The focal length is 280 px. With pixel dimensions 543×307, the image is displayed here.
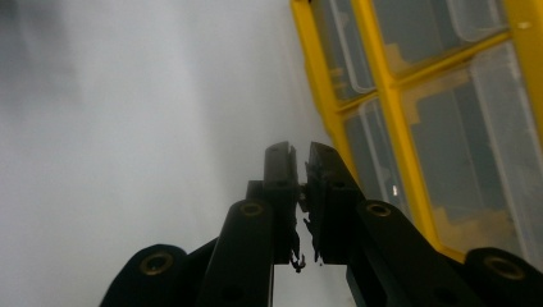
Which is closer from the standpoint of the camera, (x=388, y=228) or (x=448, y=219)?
(x=388, y=228)

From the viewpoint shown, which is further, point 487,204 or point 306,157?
point 306,157

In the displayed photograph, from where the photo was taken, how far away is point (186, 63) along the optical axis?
289 mm

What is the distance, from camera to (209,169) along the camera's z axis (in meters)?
0.289

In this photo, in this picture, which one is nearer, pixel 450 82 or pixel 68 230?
pixel 450 82

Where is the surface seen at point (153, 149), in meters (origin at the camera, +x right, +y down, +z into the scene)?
(-0.119, -0.005, 0.281)

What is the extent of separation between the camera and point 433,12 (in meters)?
0.148

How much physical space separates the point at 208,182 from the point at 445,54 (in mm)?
227

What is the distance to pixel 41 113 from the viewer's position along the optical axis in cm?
26.5

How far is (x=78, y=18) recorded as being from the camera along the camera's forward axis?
274 millimetres

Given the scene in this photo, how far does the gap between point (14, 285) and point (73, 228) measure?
0.070 meters

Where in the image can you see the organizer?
(391, 120)

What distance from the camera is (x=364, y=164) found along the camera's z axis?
27.0 cm

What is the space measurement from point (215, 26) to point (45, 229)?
0.262 m

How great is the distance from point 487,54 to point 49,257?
0.365 m

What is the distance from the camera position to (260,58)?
0.302 metres

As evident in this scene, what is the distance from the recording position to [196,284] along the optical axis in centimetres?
6.3

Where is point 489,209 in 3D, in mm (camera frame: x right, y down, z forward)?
(119, 30, 149)
